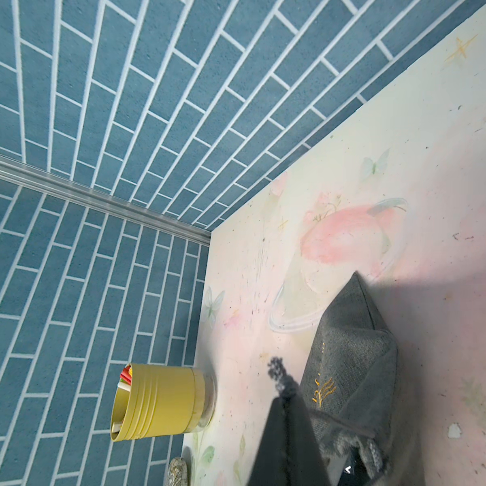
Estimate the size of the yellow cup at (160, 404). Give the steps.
Real size ~ 17.8 cm
Edge pixels: (114, 401), (211, 409)
Apparent size = sqrt((211 - 114)**2 + (409 - 401)**2) = 97 px
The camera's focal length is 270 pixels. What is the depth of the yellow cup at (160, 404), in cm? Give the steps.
Distance = focal length * real size / apparent size = 270 * 17.8 / 97 = 49.5 cm
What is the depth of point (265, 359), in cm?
44.7
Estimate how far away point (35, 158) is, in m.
0.563
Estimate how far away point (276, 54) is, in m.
0.379
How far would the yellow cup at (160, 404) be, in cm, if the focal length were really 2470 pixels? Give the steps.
Distance = focal length * real size / apparent size = 2470 * 17.8 / 97 = 453.3 cm
